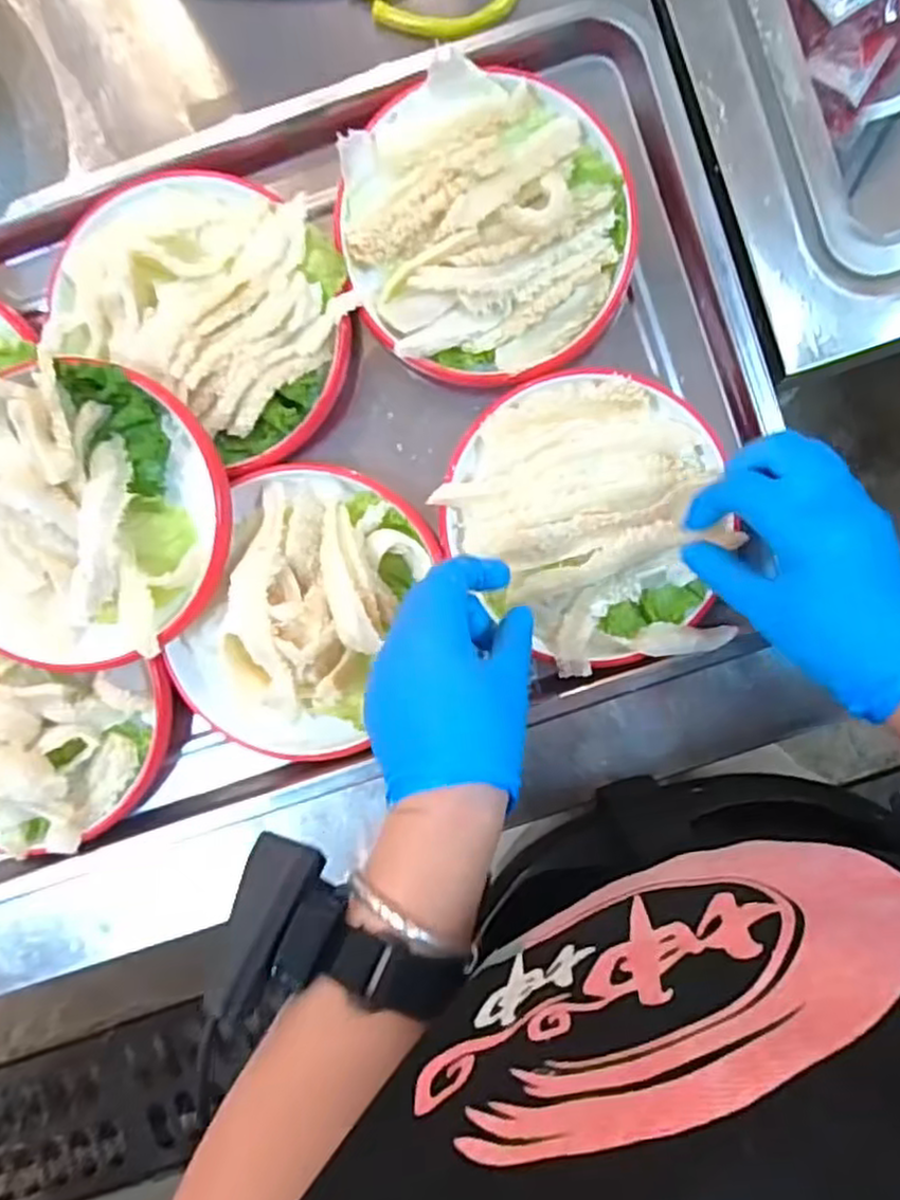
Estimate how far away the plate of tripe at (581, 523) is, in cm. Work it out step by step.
Edges: (449, 465), (723, 465)
Physical size ≈ 16.2 cm
Apparent size = 723 − 449 = 274 px
Focal length ≈ 750 px
Distance from the camera = focal length × physical size / apparent size = 750 × 16.2 / 274 = 44.3 cm
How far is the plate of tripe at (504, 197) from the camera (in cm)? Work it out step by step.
Edges: (456, 49), (456, 386)
Physical size ≈ 19.8 cm
Apparent size = 386 − 49 = 337 px
Distance from the camera = focal length × physical size / apparent size = 750 × 19.8 / 337 = 44.1 cm
